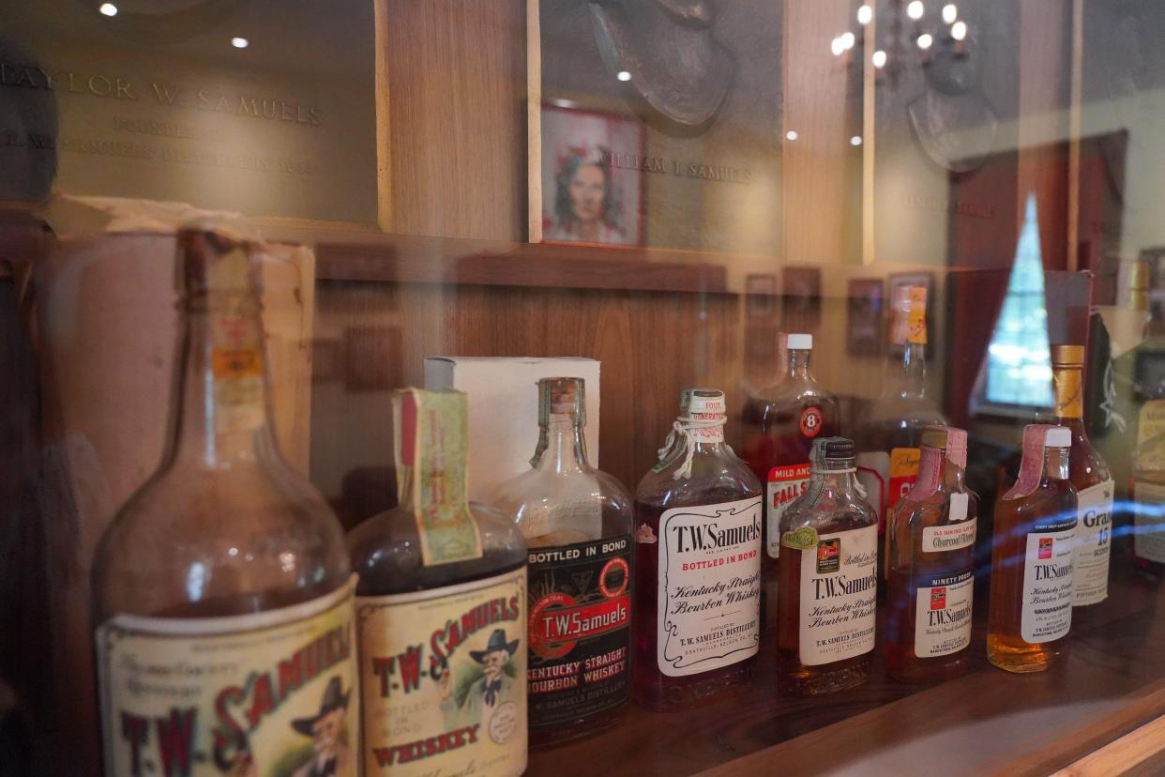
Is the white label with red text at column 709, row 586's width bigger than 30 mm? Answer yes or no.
yes
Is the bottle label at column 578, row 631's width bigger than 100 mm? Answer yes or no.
no
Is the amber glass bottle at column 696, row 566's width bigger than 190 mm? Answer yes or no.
no
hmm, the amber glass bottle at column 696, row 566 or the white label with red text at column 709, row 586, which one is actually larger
the amber glass bottle
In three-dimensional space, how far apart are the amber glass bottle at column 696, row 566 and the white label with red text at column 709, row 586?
19 mm
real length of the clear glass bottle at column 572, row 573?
229 mm
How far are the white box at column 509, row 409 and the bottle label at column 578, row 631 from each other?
153 mm
